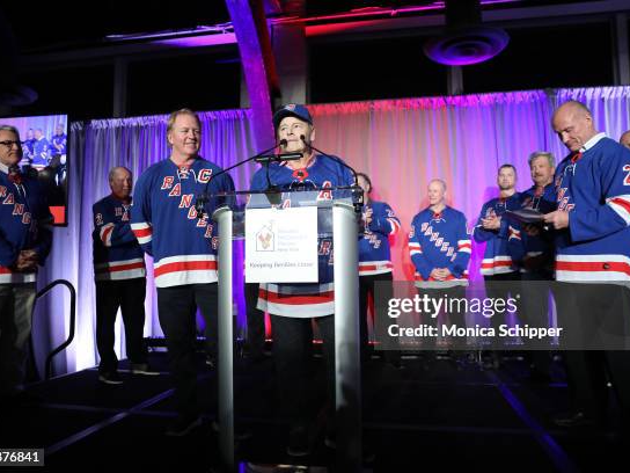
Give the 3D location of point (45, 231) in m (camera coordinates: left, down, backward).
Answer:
(2.12, -0.04, -3.47)

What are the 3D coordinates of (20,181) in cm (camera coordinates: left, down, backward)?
(219, -41, -326)

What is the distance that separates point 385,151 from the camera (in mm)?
6042

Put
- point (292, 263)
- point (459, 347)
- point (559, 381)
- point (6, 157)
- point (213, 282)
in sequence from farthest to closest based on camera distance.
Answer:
1. point (459, 347)
2. point (559, 381)
3. point (6, 157)
4. point (213, 282)
5. point (292, 263)

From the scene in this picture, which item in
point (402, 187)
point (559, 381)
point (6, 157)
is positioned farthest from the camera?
point (402, 187)

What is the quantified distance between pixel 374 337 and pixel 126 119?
478 centimetres

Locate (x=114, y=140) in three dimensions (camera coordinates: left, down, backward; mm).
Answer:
(3020, -1436, -6617)

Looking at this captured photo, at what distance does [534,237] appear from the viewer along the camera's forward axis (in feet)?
12.0

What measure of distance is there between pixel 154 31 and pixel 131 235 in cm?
369

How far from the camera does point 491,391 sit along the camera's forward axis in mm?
3517

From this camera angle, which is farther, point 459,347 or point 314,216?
point 459,347

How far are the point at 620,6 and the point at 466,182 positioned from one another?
3.00 metres

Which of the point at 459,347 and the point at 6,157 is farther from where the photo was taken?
the point at 459,347

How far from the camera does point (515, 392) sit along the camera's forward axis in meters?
3.49

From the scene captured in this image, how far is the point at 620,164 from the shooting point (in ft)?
7.67

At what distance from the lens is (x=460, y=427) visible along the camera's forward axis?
265 cm

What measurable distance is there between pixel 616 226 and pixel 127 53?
691 centimetres

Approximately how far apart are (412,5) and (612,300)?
492 centimetres

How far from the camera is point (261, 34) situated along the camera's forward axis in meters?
5.13

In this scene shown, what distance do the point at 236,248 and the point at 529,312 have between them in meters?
3.06

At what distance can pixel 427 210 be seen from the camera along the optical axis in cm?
489

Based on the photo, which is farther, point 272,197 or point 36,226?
point 36,226

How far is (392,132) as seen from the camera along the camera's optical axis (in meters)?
6.02
